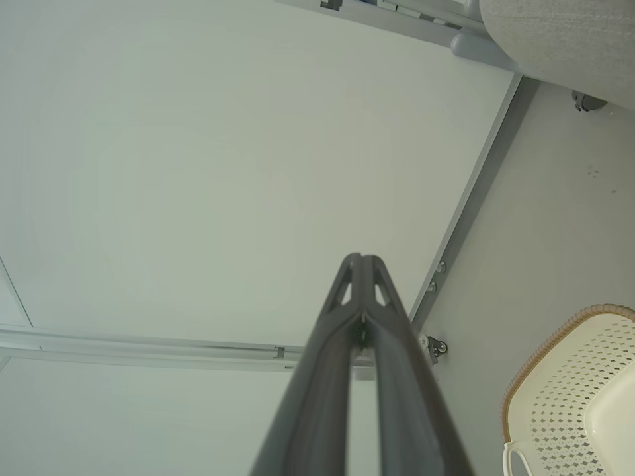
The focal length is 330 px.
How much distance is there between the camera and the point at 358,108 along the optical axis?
69.7 centimetres

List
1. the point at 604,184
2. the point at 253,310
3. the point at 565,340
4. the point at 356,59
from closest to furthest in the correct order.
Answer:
1. the point at 565,340
2. the point at 604,184
3. the point at 356,59
4. the point at 253,310

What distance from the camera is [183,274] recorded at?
94.8 centimetres

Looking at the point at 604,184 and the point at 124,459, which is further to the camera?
the point at 124,459

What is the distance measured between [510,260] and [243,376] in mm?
808

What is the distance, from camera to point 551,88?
2.064 feet

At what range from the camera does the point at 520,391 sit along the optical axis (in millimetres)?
454

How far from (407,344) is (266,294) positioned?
0.954 meters

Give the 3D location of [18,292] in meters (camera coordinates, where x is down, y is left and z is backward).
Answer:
(0.155, 0.848, -0.981)

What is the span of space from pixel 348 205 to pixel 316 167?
12.9 centimetres

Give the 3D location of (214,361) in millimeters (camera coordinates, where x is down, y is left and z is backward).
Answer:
(380, 314, -1036)

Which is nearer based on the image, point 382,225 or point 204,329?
point 382,225

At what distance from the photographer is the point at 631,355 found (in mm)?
390

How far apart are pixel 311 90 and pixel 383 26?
0.184 metres

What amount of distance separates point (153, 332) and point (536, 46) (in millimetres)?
1179

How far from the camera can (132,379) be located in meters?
0.974

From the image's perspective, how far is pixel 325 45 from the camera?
2.072ft

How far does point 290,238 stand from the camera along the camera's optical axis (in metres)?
0.886

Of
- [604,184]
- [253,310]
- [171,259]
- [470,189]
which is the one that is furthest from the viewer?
[253,310]

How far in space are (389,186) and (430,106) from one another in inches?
8.09

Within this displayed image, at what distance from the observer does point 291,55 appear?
2.112 feet

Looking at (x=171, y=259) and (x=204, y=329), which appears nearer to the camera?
(x=171, y=259)

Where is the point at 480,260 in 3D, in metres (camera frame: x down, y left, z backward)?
(0.059, -0.432, -0.825)
